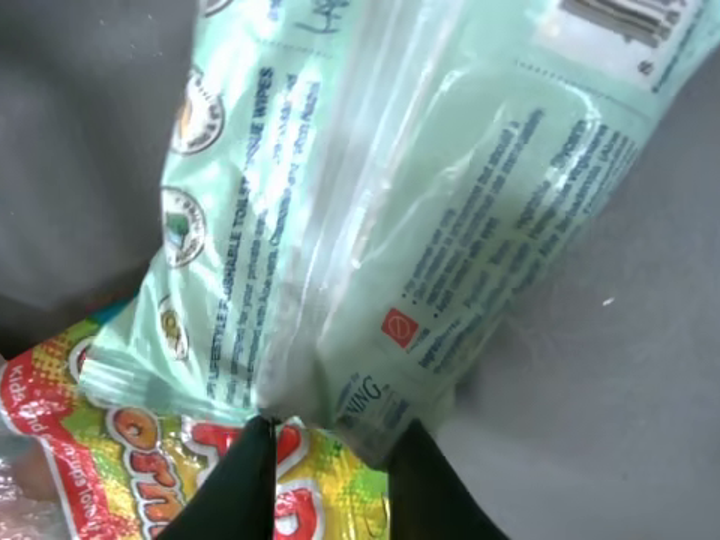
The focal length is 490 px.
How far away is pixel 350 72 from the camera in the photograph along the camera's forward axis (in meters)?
0.067

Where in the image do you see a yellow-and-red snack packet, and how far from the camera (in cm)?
[147,452], 10.7 cm

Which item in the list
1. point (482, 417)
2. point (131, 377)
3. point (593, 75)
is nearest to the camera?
point (593, 75)

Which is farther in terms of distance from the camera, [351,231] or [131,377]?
[131,377]

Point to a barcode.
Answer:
(626, 23)

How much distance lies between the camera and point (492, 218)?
71 mm

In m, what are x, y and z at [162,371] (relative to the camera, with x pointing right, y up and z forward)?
(-0.038, -0.019, 0.090)

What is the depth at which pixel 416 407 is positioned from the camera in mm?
82

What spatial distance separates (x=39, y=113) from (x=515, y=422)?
134 mm

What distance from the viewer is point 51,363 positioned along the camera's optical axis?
3.95 inches

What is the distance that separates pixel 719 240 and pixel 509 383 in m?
0.051

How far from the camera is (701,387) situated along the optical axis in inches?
4.31

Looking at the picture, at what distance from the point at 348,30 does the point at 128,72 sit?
0.063m

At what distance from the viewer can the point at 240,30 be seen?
6.8 cm

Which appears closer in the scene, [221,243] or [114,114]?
[221,243]

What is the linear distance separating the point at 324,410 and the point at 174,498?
5.5 cm

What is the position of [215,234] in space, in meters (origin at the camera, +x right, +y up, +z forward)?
(-0.023, 0.006, 0.076)

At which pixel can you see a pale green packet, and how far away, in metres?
(416, 225), 0.071 metres

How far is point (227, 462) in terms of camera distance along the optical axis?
72 millimetres

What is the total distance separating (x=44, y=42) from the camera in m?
0.103
